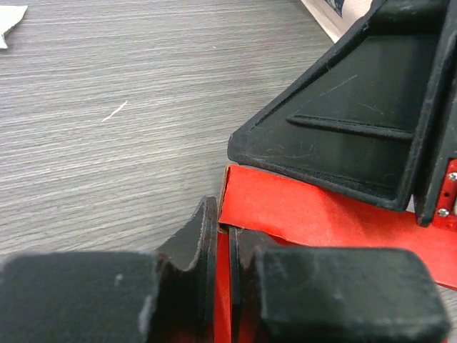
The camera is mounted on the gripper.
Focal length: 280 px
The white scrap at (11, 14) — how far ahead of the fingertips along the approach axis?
Around 189 mm to go.

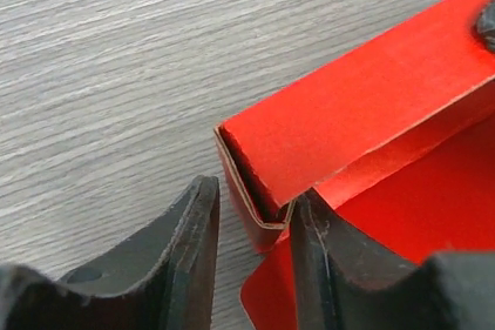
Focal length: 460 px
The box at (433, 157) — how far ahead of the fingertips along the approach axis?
Around 26 mm to go.

